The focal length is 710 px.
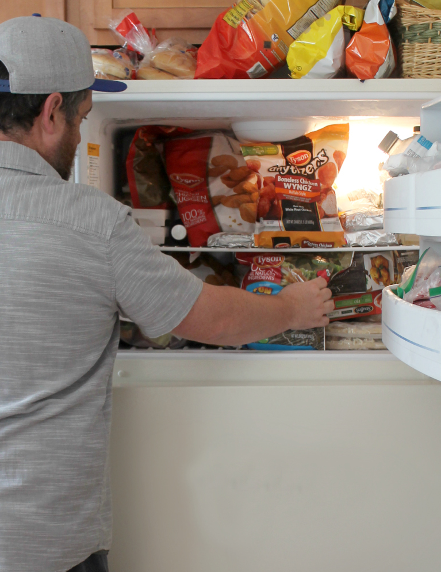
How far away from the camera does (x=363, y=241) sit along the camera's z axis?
1.52 metres

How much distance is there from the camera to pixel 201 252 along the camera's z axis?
1.66 meters

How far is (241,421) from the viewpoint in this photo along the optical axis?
132 centimetres

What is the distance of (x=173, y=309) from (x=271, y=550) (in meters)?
0.54

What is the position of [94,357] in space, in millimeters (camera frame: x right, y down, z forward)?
(-190, 107, 1064)

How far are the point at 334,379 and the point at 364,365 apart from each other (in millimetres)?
64

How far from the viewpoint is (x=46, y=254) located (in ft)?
3.21

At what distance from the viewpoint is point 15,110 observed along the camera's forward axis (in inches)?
42.1

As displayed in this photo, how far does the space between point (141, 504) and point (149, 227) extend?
595 millimetres

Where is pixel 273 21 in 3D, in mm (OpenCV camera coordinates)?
(102, -507, 1387)

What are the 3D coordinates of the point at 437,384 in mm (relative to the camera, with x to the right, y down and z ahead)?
(401, 182, 1329)

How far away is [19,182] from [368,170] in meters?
0.95

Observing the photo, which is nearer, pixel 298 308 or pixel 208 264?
pixel 298 308

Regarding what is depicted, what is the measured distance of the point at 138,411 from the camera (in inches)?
51.7

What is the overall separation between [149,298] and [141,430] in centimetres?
36

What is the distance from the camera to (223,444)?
1316mm

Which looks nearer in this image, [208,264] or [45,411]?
[45,411]

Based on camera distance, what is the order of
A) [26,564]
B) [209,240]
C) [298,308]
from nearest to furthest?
[26,564], [298,308], [209,240]

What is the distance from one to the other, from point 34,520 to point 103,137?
2.74 feet

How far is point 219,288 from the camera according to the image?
3.75 ft

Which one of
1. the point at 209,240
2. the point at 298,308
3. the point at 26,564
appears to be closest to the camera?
the point at 26,564

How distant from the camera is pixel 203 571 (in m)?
1.32

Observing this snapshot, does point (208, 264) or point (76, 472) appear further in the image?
point (208, 264)
